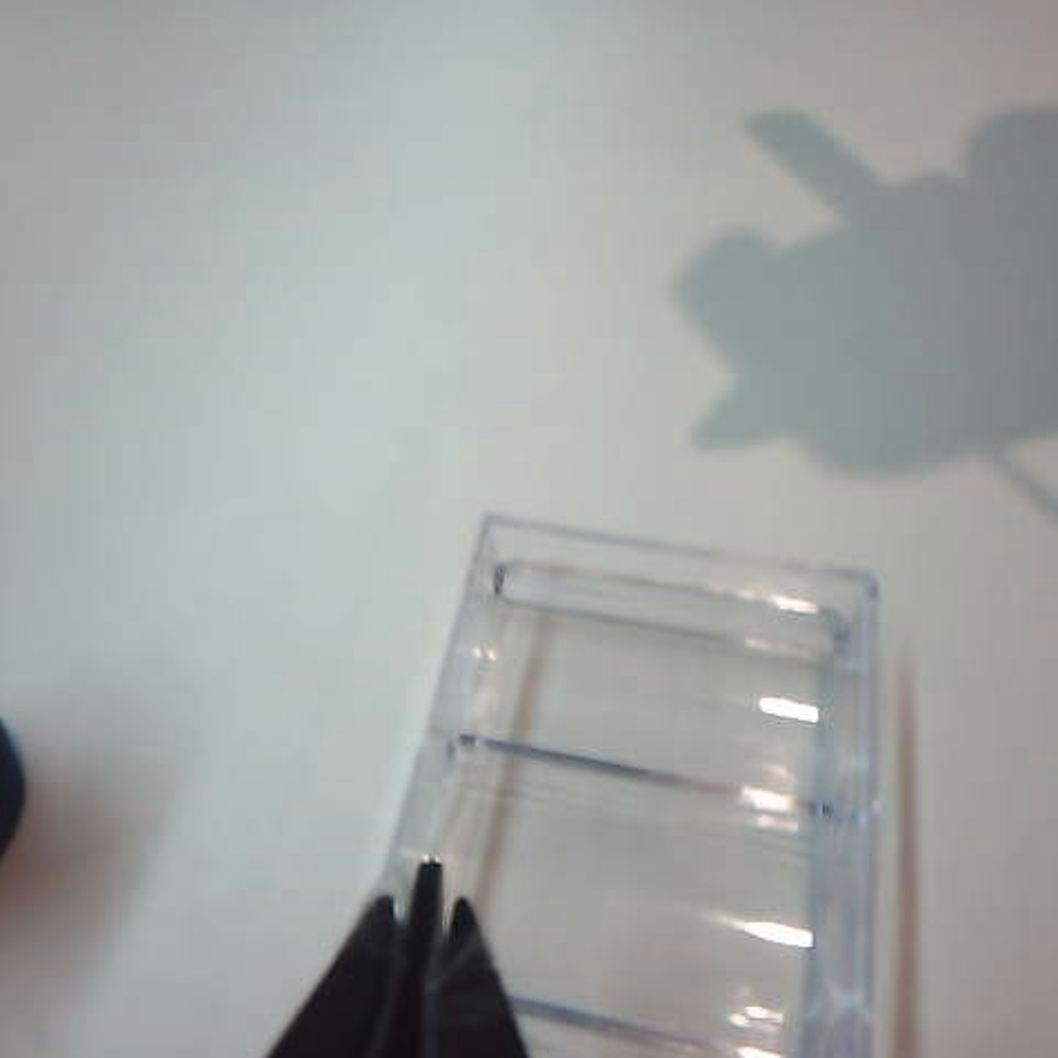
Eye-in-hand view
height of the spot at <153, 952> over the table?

0.0 centimeters

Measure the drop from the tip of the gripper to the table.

8.4 centimeters

